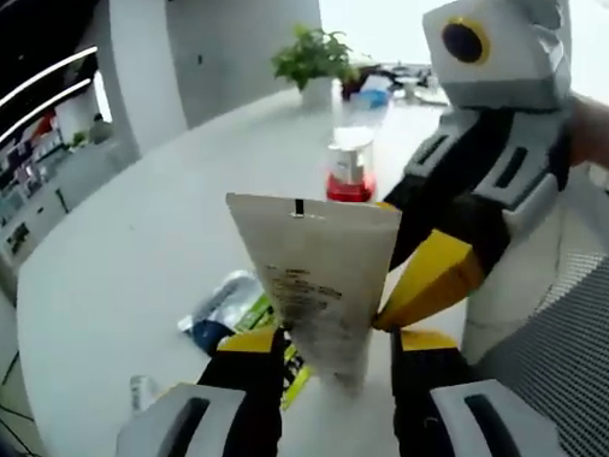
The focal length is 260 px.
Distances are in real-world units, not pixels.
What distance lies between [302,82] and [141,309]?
0.926 metres

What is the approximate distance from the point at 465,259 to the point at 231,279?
0.914 feet

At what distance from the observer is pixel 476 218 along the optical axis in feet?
0.271

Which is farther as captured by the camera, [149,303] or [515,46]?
[149,303]

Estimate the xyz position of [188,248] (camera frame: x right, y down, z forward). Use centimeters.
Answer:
(-18.4, 3.2, 37.4)

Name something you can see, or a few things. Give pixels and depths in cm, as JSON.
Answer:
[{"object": "tube", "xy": [323, 296], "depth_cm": 9.6}, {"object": "counter", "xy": [135, 273], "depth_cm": 34.7}]

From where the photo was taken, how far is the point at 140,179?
69.0 cm

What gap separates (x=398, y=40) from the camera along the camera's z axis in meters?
1.661

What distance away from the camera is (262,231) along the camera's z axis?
0.083 m

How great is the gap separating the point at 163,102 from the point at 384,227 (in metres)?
2.945

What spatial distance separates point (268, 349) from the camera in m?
0.090

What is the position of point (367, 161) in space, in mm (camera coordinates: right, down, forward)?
(48, -51, 185)

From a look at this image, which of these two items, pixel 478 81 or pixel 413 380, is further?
pixel 478 81

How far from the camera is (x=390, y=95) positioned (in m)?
0.902

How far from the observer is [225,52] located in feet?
7.471

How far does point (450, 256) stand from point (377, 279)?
0.030 meters

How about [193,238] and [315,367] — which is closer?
[315,367]

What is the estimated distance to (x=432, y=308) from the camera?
8.8cm
